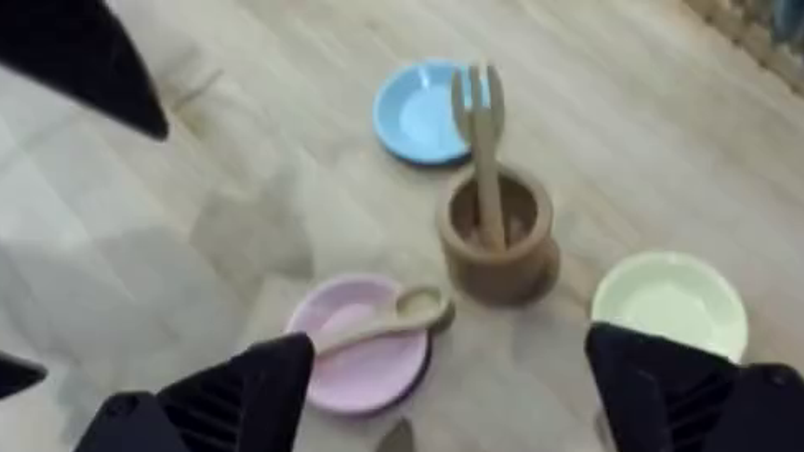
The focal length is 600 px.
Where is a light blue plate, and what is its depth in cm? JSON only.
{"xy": [417, 113], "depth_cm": 39.0}
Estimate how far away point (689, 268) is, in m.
0.33
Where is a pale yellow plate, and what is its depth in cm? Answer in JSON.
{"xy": [669, 306], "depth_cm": 32.6}
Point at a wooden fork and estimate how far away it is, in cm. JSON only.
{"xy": [483, 139], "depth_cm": 29.2}
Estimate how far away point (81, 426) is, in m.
0.33
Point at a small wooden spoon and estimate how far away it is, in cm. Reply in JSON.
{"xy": [376, 322], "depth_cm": 32.6}
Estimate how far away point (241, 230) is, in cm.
37.2
